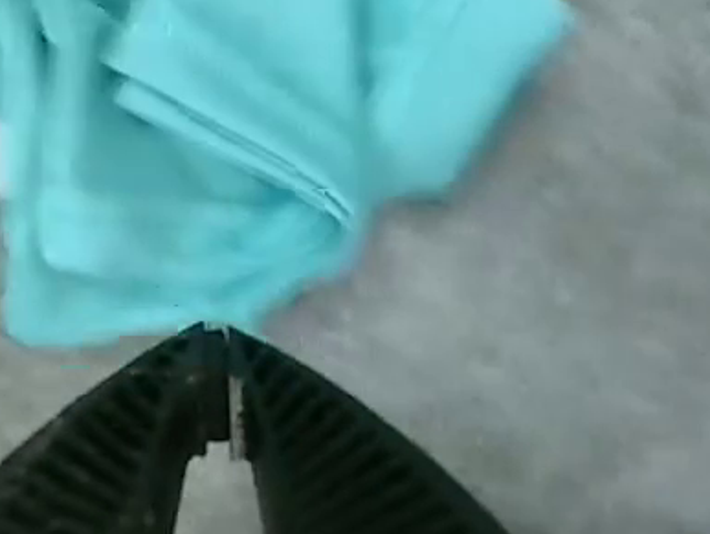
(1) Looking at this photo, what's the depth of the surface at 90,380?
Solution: About 8.9 in.
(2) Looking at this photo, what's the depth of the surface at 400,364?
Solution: About 9.6 in.
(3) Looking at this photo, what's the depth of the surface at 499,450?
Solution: About 10.2 in.
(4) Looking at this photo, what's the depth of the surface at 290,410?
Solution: About 4.5 in.
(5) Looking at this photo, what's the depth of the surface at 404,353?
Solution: About 9.6 in.
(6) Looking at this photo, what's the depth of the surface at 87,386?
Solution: About 8.9 in.
